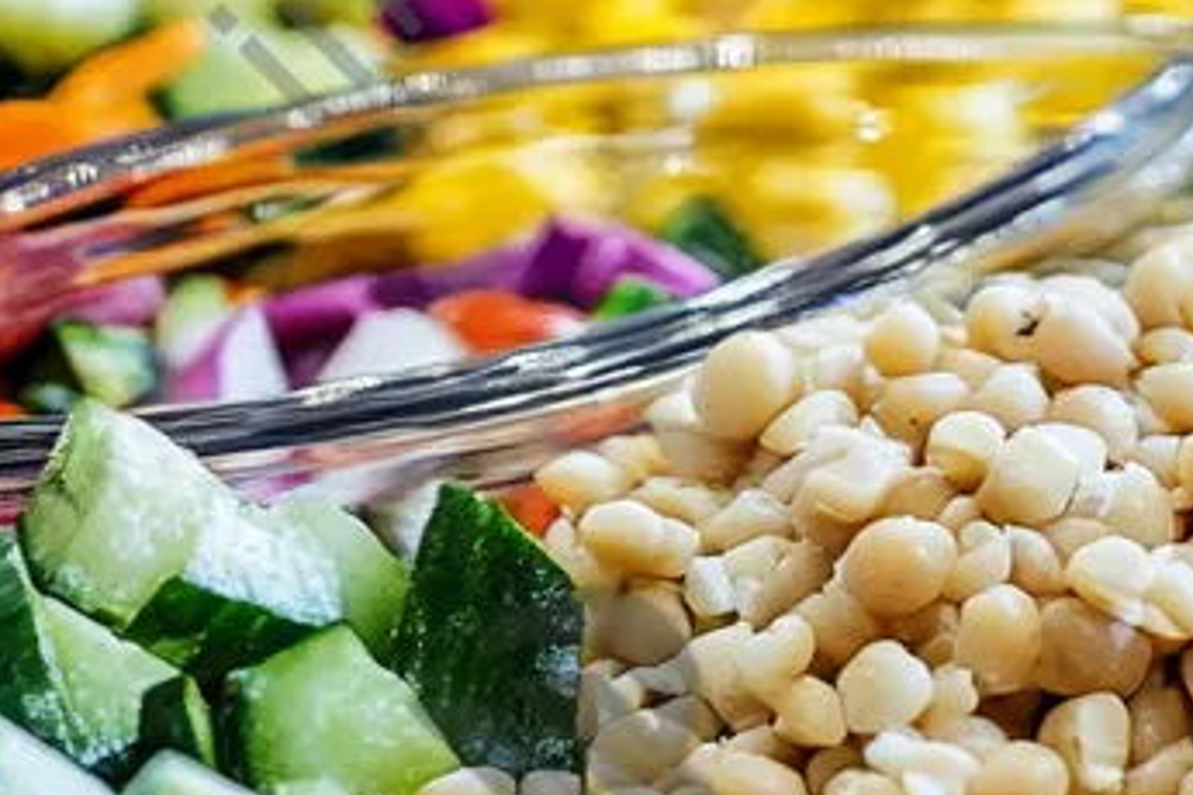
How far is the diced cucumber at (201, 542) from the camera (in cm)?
45.8
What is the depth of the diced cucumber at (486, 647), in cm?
45.9
